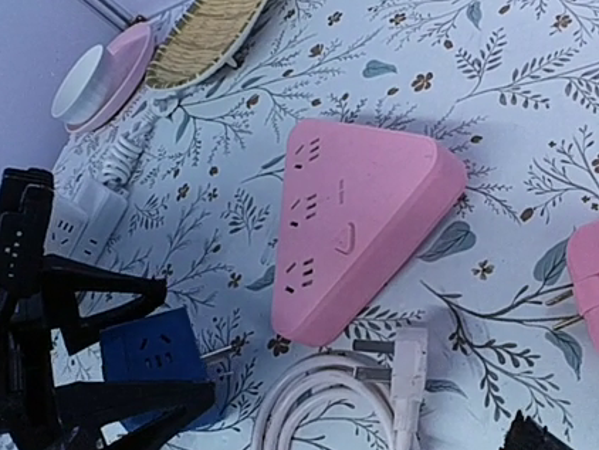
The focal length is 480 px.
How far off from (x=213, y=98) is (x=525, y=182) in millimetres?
332

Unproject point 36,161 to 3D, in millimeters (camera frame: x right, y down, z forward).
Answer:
(-448, -107, 736)

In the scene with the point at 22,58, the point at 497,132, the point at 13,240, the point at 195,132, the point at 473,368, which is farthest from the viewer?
the point at 22,58

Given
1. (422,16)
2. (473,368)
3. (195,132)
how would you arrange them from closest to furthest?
(473,368) → (422,16) → (195,132)

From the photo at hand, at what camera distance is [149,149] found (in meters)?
0.513

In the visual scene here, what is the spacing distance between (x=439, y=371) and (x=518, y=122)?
0.149 metres

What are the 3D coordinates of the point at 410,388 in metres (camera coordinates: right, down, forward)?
(0.050, 0.073, 0.205)

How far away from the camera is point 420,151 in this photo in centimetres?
23.3

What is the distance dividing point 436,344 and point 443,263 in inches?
1.76

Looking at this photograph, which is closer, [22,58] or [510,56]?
[510,56]

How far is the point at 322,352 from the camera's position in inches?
10.85

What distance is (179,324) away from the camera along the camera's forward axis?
0.931ft

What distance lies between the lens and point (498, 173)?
25.7 centimetres

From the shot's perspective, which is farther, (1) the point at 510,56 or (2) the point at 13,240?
(1) the point at 510,56

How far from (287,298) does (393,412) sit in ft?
0.283

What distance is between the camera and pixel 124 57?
65.3 centimetres

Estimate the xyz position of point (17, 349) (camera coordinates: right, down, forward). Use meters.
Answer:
(-0.137, 0.061, 0.203)

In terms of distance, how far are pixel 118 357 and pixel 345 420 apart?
13.9 centimetres

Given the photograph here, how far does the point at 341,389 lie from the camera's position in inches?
9.90

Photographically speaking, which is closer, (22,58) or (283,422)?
(283,422)

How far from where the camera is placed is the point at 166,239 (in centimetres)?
41.8

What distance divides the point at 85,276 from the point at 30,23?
2.166 ft

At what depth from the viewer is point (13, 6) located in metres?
0.664
